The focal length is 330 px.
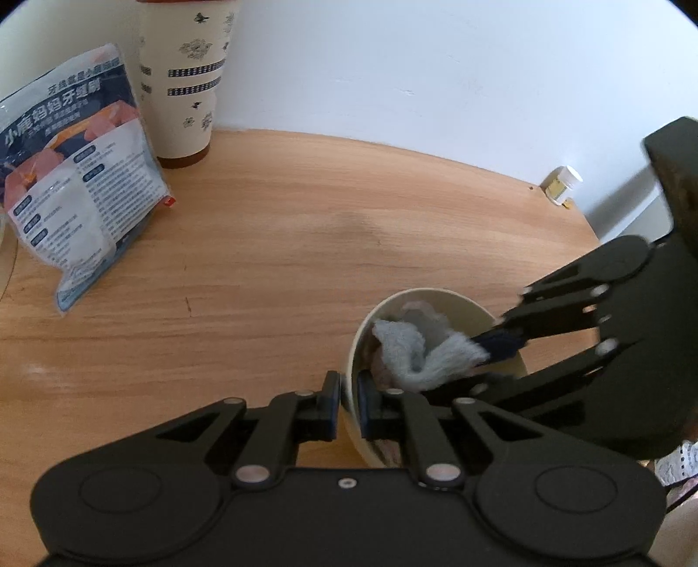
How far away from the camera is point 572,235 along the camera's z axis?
44.3 cm

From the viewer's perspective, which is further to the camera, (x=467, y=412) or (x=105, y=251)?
(x=105, y=251)

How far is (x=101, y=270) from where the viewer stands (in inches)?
7.21

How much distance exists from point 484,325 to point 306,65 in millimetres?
293

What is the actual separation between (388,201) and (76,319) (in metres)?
0.295

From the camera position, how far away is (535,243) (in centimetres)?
38.1

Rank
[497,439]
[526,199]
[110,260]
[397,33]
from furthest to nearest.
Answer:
[526,199]
[397,33]
[110,260]
[497,439]

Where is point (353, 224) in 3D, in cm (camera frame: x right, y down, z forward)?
(0.6, -6.4, 28.5)

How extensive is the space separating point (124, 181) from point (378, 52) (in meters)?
0.269

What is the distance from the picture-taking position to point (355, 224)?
28.6cm

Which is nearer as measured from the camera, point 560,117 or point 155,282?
point 155,282

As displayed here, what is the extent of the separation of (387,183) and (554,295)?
23.0 cm

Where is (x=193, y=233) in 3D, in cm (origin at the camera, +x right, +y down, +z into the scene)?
(-11.9, -4.9, 23.0)

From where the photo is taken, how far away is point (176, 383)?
0.173m

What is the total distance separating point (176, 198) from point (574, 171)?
58.5 centimetres

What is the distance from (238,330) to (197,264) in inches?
2.39

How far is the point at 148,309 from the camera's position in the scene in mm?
189

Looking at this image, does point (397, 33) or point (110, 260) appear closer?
point (110, 260)

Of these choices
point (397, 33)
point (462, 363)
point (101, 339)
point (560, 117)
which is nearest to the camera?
point (462, 363)

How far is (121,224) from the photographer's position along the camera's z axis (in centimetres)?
18.3

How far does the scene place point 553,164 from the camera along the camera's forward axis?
44.2cm

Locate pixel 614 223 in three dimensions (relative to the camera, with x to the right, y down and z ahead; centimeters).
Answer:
(69.4, -19.2, 62.1)

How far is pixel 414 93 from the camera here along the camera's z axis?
12.55 inches
